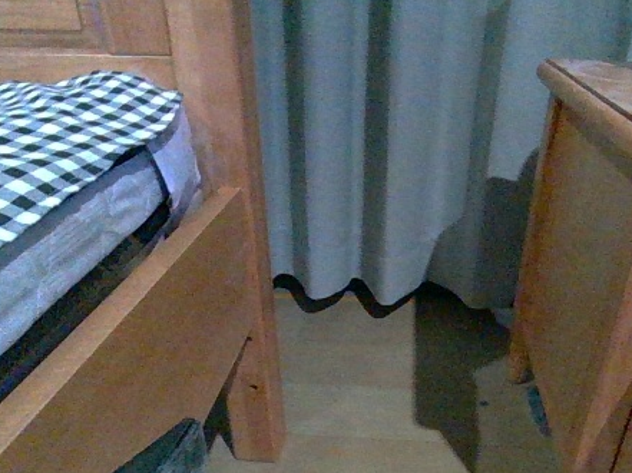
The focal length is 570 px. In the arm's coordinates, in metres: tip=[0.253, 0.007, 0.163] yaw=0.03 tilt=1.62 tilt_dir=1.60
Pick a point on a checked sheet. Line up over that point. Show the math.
Checked sheet: at (7, 159)
Spot straight below the gripper: below the image
Gap right in the image ≈ -0.217 m
Gap up in the image ≈ 0.246 m
Image right, in the arm's axes = (cos(yaw), sin(yaw)) = (cos(0.03), sin(0.03)) = (1.000, 0.030)
Image up, in the arm's axes = (-sin(yaw), cos(yaw)) = (-0.030, 1.000)
Move = gap right · image right + gap up · image up = -0.217 · (1.000, 0.030) + 0.246 · (-0.030, 1.000) = (-0.224, 0.239) m
Target = tip + move = (0.253, 0.007) + (-0.224, 0.239) = (0.029, 0.246) m
Length of the move = √((-0.224)² + 0.239²) = 0.328 m
Lined up to begin with (within 0.02 m)? 0.328 ≥ 0.02, so no
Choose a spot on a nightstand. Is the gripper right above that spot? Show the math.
Nightstand: at (609, 258)
Spot straight below the gripper: below the image
Gap right in the image ≈ 0.193 m
Gap up in the image ≈ 0.377 m
Image right, in the arm's axes = (cos(yaw), sin(yaw)) = (cos(0.03), sin(0.03)) = (1.000, 0.030)
Image up, in the arm's axes = (-sin(yaw), cos(yaw)) = (-0.030, 1.000)
Move = gap right · image right + gap up · image up = 0.193 · (1.000, 0.030) + 0.377 · (-0.030, 1.000) = (0.182, 0.383) m
Target = tip + move = (0.253, 0.007) + (0.182, 0.383) = (0.435, 0.390) m
Length of the move = √(0.182² + 0.383²) = 0.424 m
Lined up (within 0.02 m)? 0.424 ≥ 0.02, so no
